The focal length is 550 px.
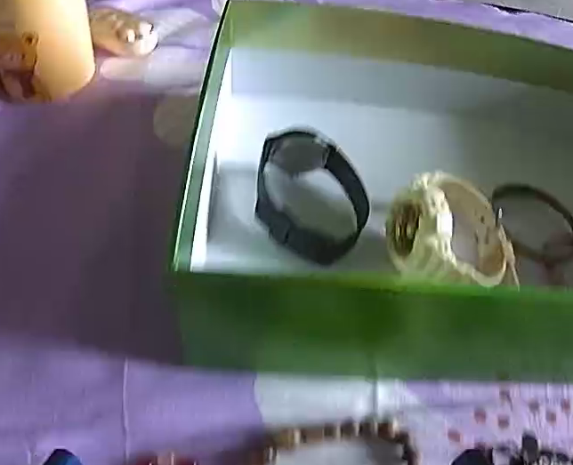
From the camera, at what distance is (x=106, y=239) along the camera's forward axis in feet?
0.89

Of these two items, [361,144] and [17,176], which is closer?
[17,176]

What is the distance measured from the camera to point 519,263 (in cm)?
28.2

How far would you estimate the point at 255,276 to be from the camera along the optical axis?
0.17 metres

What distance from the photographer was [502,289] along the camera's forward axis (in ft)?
0.59

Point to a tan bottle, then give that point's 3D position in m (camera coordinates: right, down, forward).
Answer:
(32,2), at (-0.158, -0.152, 0.301)

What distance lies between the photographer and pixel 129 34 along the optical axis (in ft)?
1.27

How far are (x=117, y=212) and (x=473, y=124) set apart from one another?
0.24m

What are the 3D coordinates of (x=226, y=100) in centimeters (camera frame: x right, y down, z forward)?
(-3.7, -8.3, 33.3)

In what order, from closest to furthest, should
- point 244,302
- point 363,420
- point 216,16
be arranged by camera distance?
point 244,302 → point 363,420 → point 216,16

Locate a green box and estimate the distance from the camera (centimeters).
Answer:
(441, 336), 20.2 centimeters

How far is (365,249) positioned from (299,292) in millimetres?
105

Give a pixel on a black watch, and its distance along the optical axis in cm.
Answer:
(310, 197), 30.1 cm

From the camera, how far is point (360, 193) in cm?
28.1

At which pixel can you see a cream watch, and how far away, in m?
(447,230), 0.244 m

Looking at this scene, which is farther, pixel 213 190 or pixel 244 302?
pixel 213 190

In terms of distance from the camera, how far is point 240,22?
318mm

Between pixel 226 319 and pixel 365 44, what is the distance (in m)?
0.21

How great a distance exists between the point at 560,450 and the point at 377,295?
0.13 meters

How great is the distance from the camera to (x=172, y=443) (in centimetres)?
20.5

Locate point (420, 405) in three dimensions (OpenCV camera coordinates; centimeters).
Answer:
(5.9, 7.4, 22.6)
